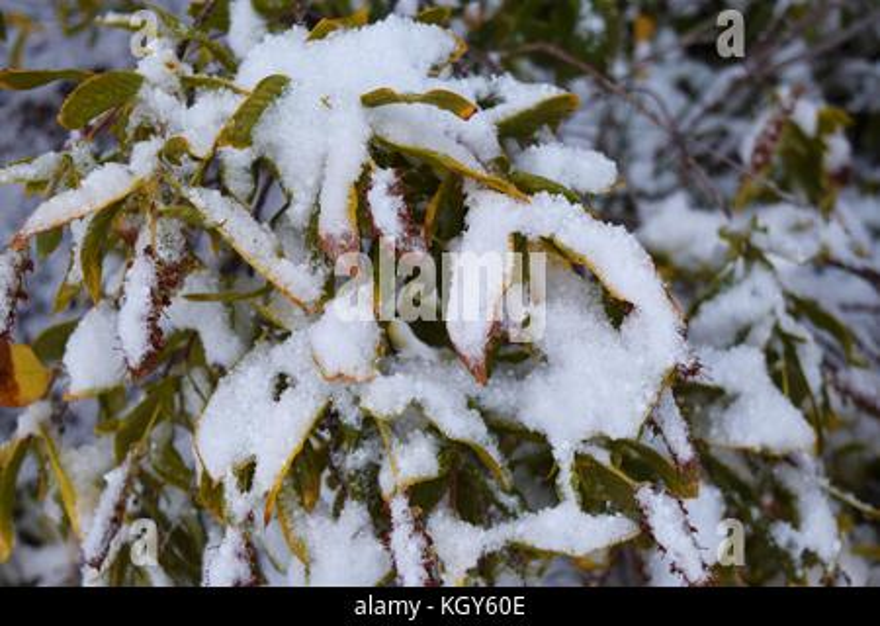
camera to the yellow leaf at (61, 480) distance pls
70.6 cm.
camera to the leaf at (454, 167) distance pls
60.0 cm.
camera to the drooping leaf at (423, 98) distance pls
60.5 cm.
